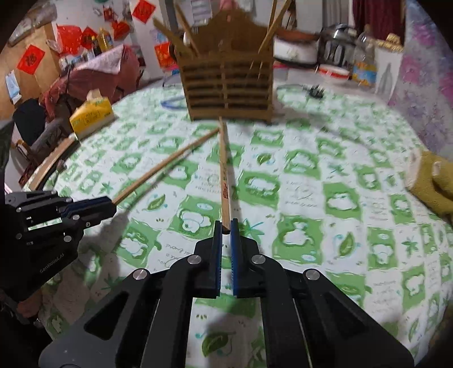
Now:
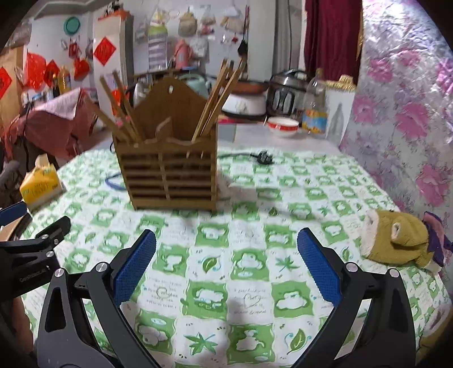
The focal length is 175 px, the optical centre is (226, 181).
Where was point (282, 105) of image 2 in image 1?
[333, 55]
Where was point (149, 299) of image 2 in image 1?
[199, 186]
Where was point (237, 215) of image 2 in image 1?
[292, 126]
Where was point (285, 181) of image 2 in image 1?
[335, 112]
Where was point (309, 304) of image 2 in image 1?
[359, 210]
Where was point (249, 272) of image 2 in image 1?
[301, 168]
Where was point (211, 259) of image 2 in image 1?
[265, 154]
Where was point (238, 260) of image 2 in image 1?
[292, 157]
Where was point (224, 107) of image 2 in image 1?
[276, 52]
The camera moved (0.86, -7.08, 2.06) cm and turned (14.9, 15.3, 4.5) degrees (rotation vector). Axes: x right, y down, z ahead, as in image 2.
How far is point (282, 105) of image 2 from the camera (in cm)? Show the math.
In image 1: (333, 55)
Lens distortion: too large to triangulate
Depth ≈ 71.9 cm
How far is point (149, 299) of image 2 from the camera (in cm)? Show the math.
In image 1: (199, 186)
Lens distortion: too large to triangulate
Depth ≈ 14.0 cm
